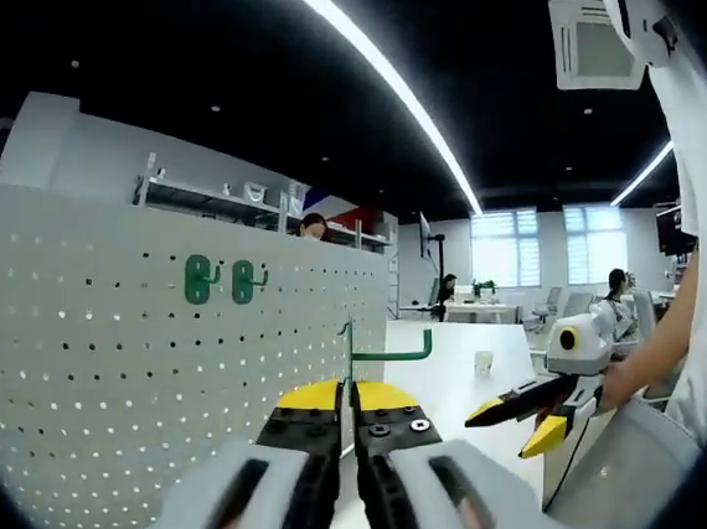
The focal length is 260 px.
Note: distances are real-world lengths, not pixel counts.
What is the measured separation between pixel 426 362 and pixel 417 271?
4.65 m

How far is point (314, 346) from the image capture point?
334 mm

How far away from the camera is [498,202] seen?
5028 millimetres

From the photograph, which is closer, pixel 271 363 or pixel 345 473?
pixel 271 363

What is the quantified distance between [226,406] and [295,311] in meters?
0.14

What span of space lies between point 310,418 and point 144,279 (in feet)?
0.60

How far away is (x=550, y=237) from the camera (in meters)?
4.69

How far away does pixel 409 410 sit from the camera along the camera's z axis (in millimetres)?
76

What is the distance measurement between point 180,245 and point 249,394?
0.17m

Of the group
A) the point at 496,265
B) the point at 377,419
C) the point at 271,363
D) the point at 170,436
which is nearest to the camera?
the point at 377,419

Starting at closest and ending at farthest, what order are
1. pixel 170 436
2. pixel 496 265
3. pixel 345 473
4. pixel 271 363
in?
pixel 170 436
pixel 271 363
pixel 345 473
pixel 496 265

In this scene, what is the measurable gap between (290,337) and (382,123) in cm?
292.9

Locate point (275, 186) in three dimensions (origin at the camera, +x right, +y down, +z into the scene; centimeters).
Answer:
(-106.5, -107.7, 339.9)

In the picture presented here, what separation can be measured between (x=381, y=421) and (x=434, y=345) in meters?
1.27

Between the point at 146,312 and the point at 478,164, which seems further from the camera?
the point at 478,164

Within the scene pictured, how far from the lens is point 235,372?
0.762 ft

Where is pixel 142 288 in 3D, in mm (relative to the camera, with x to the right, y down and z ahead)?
(-170, 20, 161)

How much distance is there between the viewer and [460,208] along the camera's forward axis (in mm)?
5391

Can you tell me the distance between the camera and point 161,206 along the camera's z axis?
2057mm

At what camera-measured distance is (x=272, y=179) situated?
3359 mm

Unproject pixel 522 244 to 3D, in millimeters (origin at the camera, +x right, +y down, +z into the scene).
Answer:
(3813, -418, 5004)

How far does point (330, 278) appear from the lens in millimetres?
367

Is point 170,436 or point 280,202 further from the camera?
point 280,202
